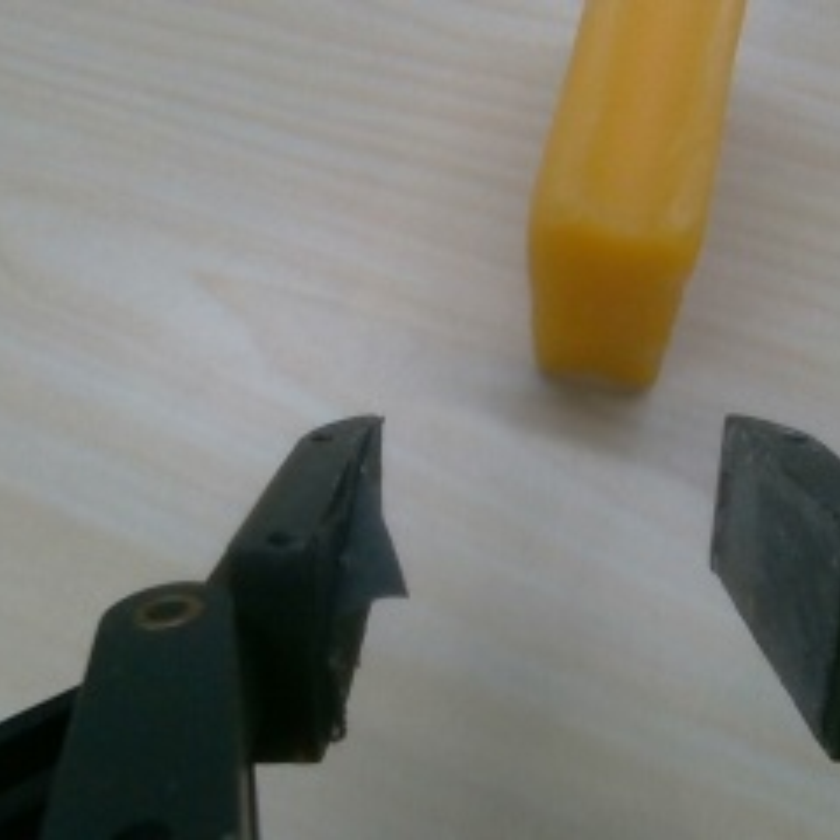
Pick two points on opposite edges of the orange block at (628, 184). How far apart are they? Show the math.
Physical size ≈ 3.1 cm
Edge pixels: (541, 168), (709, 200)
Size in the image = √((709 - 541)² + (200 - 168)²) = 171 px
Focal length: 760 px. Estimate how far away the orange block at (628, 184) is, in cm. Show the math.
Depth = focal length × physical size / size in the image = 760 × 3.1 / 171 = 13.8 cm
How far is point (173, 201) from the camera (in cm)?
20.9
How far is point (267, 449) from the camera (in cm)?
18.6
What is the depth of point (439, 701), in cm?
16.7
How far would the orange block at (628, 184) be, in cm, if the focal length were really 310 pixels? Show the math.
Depth = focal length × physical size / size in the image = 310 × 3.1 / 171 = 5.6 cm
